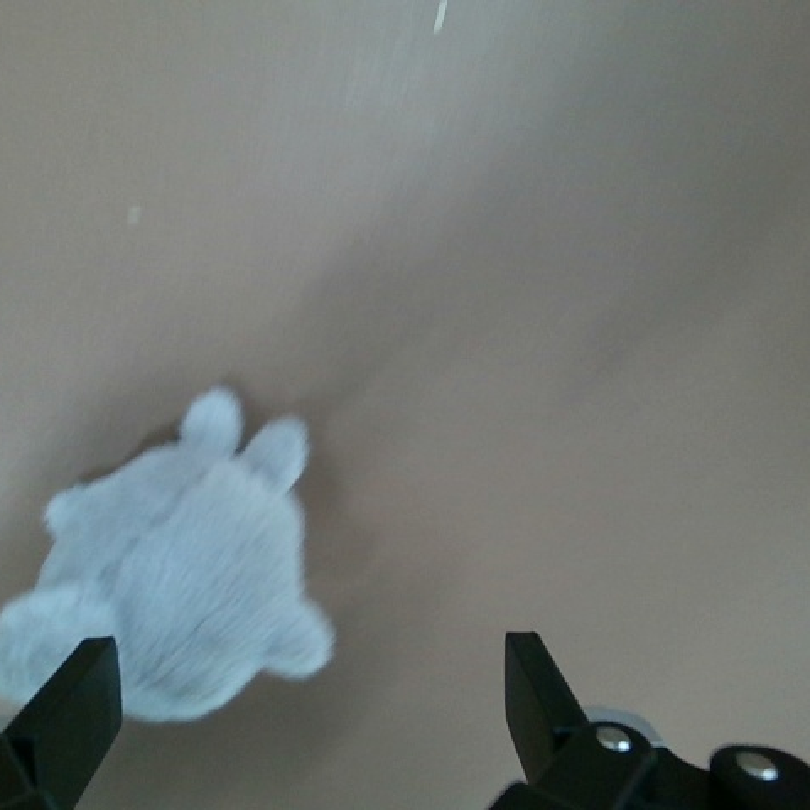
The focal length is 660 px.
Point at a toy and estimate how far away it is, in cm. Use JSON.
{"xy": [174, 561], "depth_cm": 21.8}
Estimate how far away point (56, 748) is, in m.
0.118
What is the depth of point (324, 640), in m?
0.236
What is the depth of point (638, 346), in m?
0.266
